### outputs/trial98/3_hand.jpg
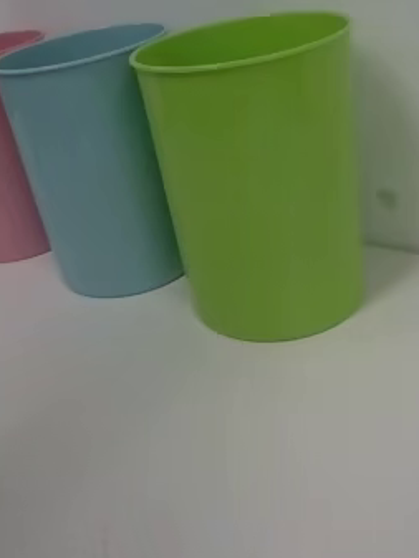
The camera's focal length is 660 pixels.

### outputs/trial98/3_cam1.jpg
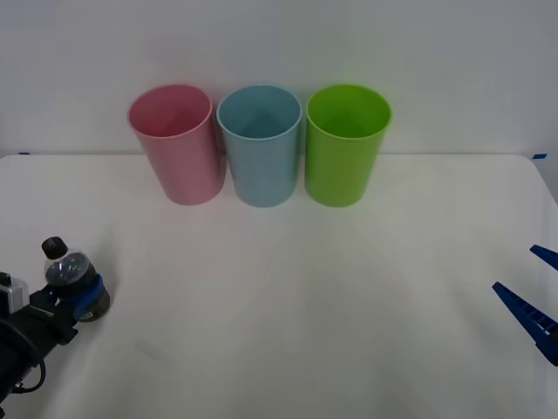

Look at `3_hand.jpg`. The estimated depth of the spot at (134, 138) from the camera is 21.0 inches.
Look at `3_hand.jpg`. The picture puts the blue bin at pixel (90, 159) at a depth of 21.1 inches.
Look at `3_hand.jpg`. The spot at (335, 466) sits 16.1 inches from the camera.
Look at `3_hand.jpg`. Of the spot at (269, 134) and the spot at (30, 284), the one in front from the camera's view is the spot at (269, 134).
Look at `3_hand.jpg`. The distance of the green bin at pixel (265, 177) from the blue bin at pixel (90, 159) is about 6.6 inches.
